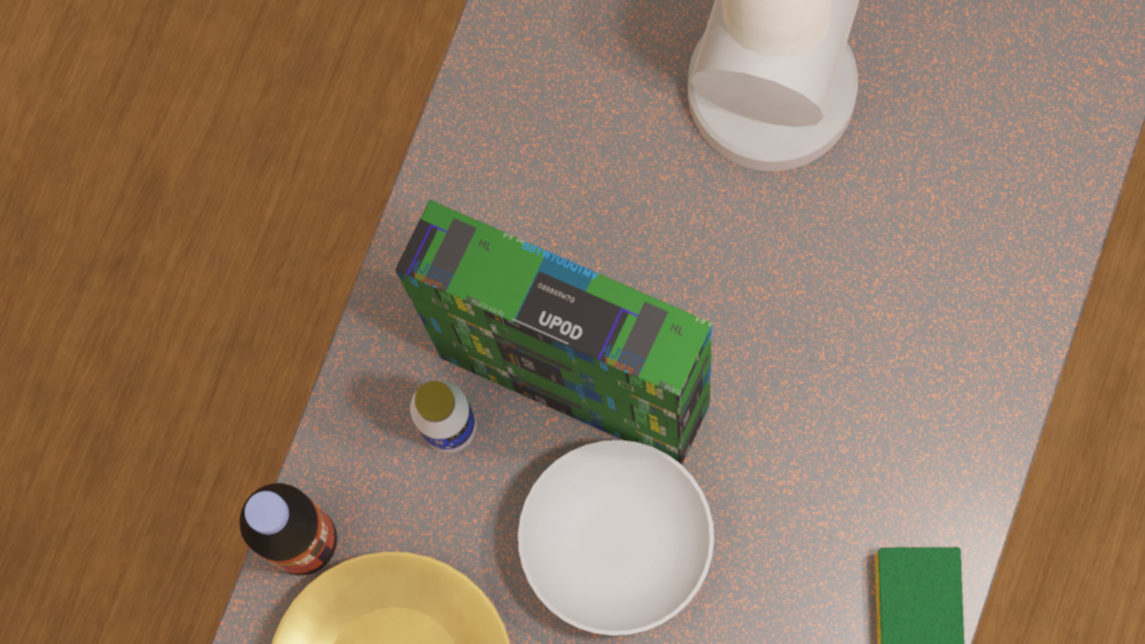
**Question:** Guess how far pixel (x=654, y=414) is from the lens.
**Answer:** Relative to the camera, pixel (x=654, y=414) sits at a depth of 1.65 m.

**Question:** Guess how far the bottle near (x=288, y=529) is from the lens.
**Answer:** Relative to the camera, the bottle near (x=288, y=529) sits at a depth of 1.70 m.

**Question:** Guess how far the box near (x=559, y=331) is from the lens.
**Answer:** Relative to the camera, the box near (x=559, y=331) sits at a depth of 1.55 m.

